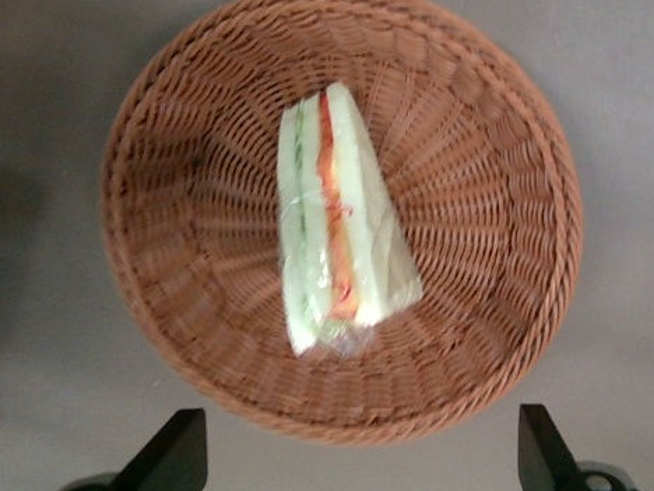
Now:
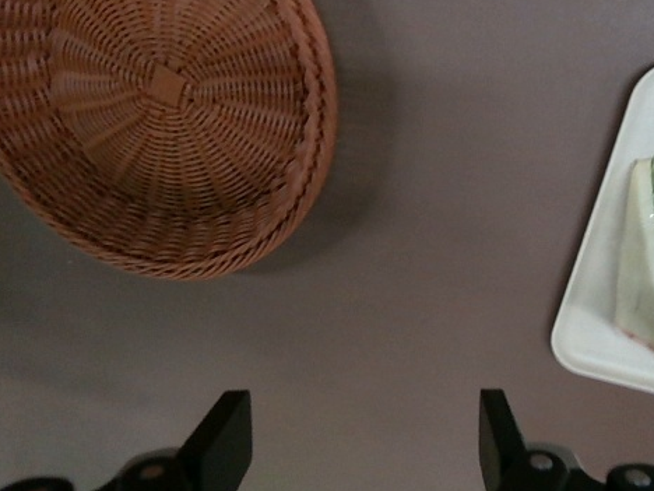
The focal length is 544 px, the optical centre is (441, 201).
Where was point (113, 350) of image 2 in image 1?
hidden
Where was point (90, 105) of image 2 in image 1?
[240, 226]
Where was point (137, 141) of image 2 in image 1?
hidden
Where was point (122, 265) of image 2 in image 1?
[258, 422]
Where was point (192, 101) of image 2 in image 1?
hidden
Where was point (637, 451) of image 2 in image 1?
out of view
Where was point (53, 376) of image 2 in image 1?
out of view
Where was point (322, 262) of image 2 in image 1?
hidden
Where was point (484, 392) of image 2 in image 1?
on the gripper
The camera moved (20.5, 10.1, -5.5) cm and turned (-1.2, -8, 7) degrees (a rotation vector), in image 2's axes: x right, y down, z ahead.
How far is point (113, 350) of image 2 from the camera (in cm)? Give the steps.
Match in image 1: hidden, so can't triangulate
Depth by eye ≈ 53.0 cm
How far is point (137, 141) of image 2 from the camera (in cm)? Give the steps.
Match in image 1: hidden, so can't triangulate
Depth by eye ≈ 44.4 cm
